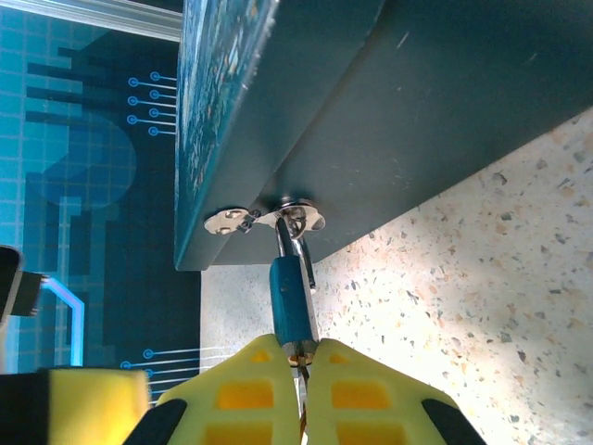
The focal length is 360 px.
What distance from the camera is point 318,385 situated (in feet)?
0.23

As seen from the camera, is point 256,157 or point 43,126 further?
point 43,126

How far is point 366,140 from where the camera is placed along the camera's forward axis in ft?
0.27

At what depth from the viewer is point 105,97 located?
0.68 m

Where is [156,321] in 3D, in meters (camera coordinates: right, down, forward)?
(-0.272, 0.182, 0.693)

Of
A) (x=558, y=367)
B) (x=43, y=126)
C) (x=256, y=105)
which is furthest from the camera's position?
(x=43, y=126)

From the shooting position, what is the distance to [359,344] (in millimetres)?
160

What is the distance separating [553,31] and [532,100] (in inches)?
0.71

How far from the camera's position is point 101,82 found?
0.68 metres

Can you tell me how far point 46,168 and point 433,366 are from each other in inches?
28.76

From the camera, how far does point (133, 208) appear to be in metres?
0.69

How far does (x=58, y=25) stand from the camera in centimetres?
65.4

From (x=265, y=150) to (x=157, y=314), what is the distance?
2.286ft

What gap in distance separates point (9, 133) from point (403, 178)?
75.4 centimetres

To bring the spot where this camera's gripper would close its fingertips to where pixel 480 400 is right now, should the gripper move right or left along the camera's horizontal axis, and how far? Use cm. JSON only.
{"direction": "right", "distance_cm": 5.0}

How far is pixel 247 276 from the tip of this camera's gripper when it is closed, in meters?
0.26

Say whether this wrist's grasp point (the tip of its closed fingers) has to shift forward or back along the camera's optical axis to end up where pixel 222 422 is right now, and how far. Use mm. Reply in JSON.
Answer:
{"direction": "back", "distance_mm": 34}

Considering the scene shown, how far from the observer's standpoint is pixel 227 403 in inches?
2.72

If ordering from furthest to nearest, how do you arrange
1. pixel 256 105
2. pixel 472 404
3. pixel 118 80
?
pixel 118 80
pixel 472 404
pixel 256 105

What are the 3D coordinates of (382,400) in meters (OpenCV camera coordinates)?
(0.016, 0.033, 0.068)

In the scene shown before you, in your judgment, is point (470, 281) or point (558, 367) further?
point (470, 281)

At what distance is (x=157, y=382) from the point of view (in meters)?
0.69

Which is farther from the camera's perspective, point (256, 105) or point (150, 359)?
point (150, 359)

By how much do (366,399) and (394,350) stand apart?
71mm

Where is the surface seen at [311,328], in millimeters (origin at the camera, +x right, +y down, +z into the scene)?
(3, 24, 86)

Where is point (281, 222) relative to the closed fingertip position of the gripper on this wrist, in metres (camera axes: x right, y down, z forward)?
(-0.006, -0.036, 0.018)

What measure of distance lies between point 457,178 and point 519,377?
0.182 ft
